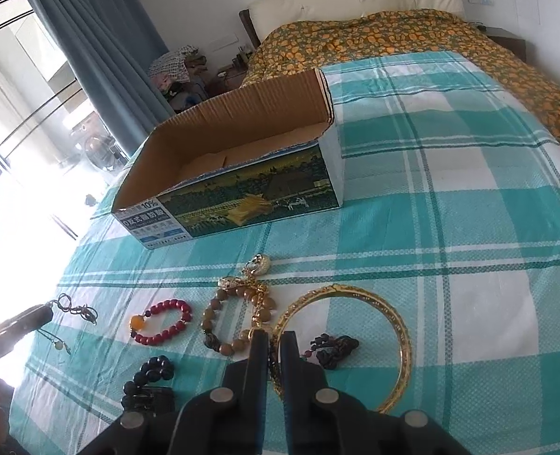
(1) Hey, which is nearer the camera, pixel x=329, y=186 or pixel x=93, y=139?
Solution: pixel x=329, y=186
(2) How far from the camera would you say pixel x=476, y=197 is? Round it.
Solution: 24 centimetres
(3) which is deeper pixel x=38, y=242 or pixel x=74, y=420
Solution: pixel x=38, y=242
(4) How far from the camera would you say pixel x=344, y=247 is? Round it.
Solution: 26 centimetres
(5) Give the 3D distance separating pixel x=329, y=186 and pixel x=74, y=420. Round it.
Solution: 41 centimetres
(6) What distance is there between pixel x=93, y=139 and pixel x=344, y=247? Round it.
Solution: 267 centimetres
(7) If I'm looking through this camera, how far away is pixel x=366, y=73? Round it.
Solution: 53 centimetres
